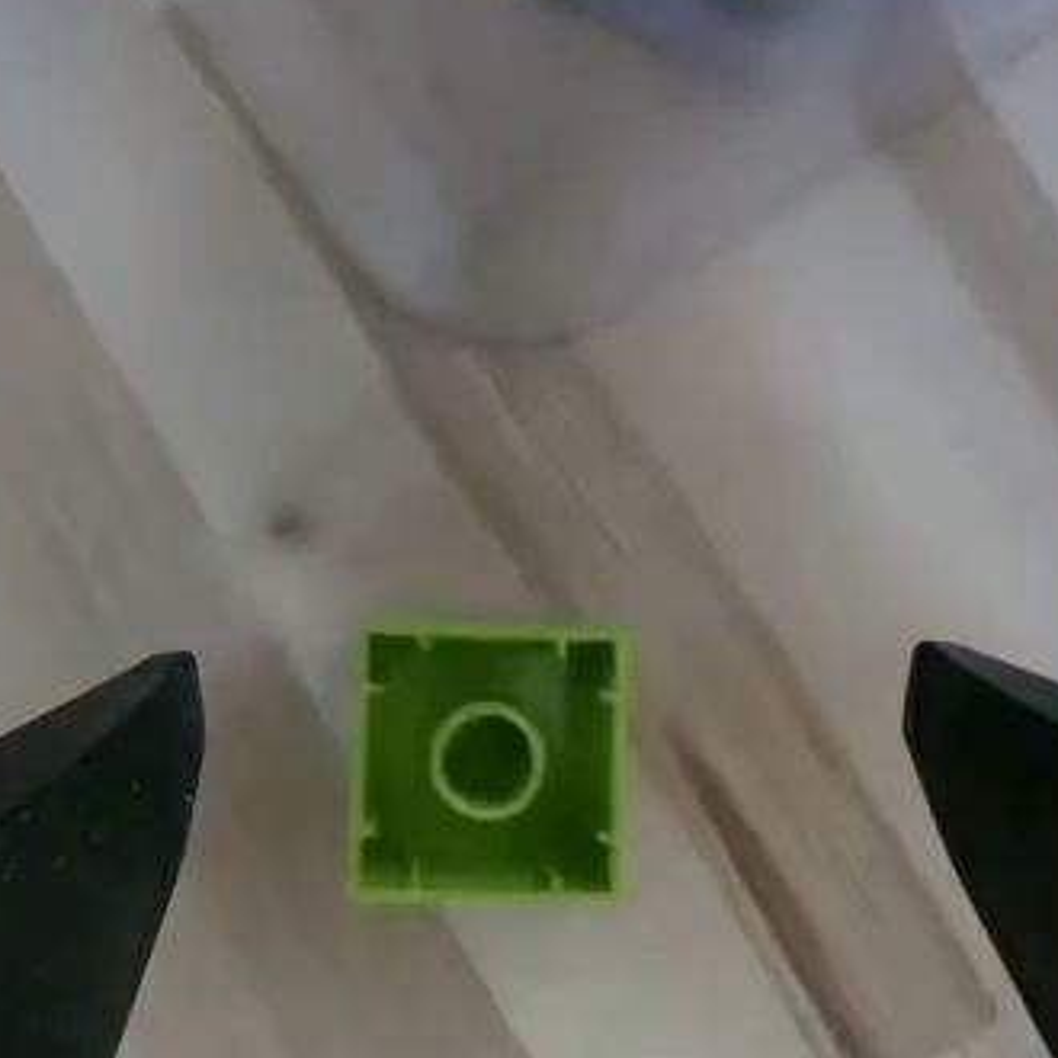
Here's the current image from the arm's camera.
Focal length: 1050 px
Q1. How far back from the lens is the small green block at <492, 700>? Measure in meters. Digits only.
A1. 0.12

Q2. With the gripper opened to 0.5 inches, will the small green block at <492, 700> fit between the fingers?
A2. nope

